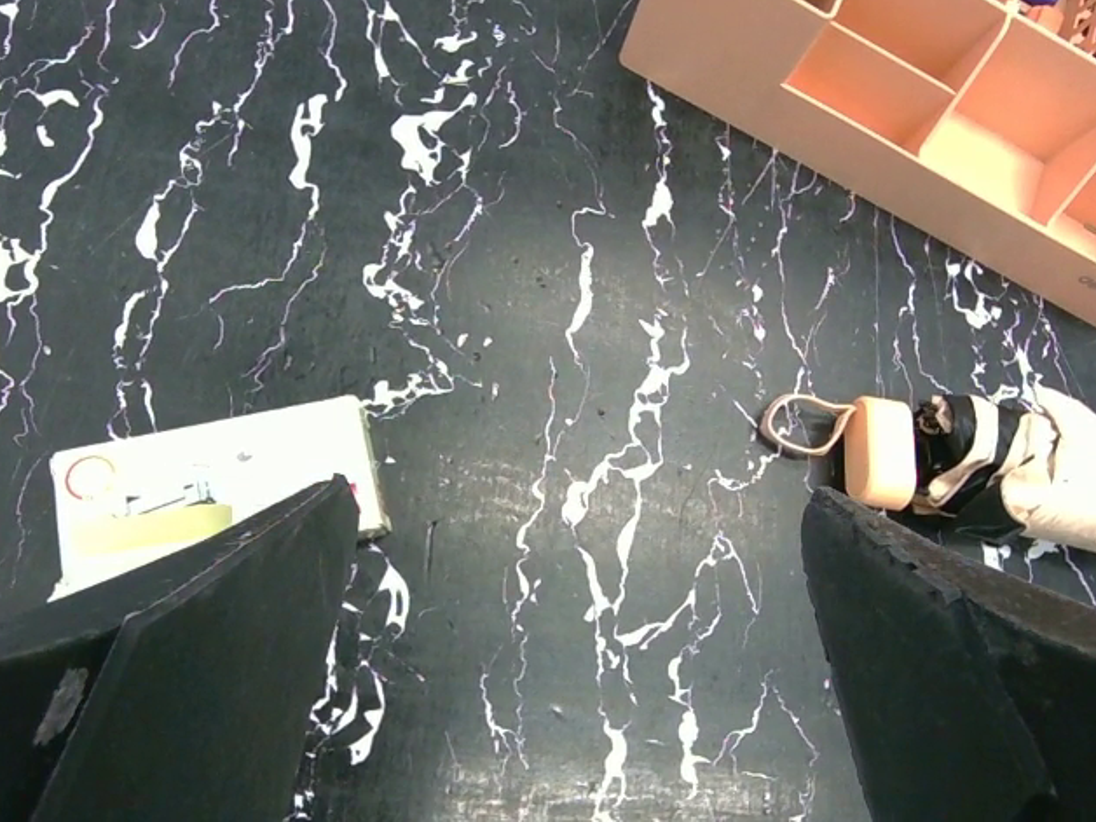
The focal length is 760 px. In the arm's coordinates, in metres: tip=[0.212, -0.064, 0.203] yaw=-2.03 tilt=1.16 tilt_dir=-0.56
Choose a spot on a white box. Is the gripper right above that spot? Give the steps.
White box: at (208, 491)
Going straight down, the gripper lands at: (481, 566)
Error right in the picture ≈ -0.105 m
Error up in the picture ≈ 0.023 m
Picture right, in the arm's axes = (cos(yaw), sin(yaw)) = (cos(-2.03), sin(-2.03)) = (-0.443, -0.896)
Picture up, in the arm's axes = (-sin(yaw), cos(yaw)) = (0.896, -0.443)
Move = error right × picture right + error up × picture up = -0.105 × (-0.443, -0.896) + 0.023 × (0.896, -0.443) = (0.067, 0.084) m
New position = tip + move = (0.212, -0.064) + (0.067, 0.084) = (0.279, 0.020) m
Length of the move = √(0.067² + 0.084²) = 0.107 m
Lined up (within 0.02 m)? 0.107 ≥ 0.02, so no
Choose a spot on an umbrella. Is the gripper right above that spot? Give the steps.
Umbrella: at (1030, 475)
Going straight down, the gripper lands at: (481, 566)
Error right in the picture ≈ 0.232 m
Error up in the picture ≈ 0.039 m
Picture right, in the arm's axes = (cos(yaw), sin(yaw)) = (cos(-2.03), sin(-2.03)) = (-0.443, -0.896)
Picture up, in the arm's axes = (-sin(yaw), cos(yaw)) = (0.896, -0.443)
Move = error right × picture right + error up × picture up = 0.232 × (-0.443, -0.896) + 0.039 × (0.896, -0.443) = (-0.068, -0.225) m
New position = tip + move = (0.212, -0.064) + (-0.068, -0.225) = (0.144, -0.289) m
Length of the move = √((-0.068)² + (-0.225)²) = 0.235 m
Lined up (within 0.02 m)? 0.235 ≥ 0.02, so no
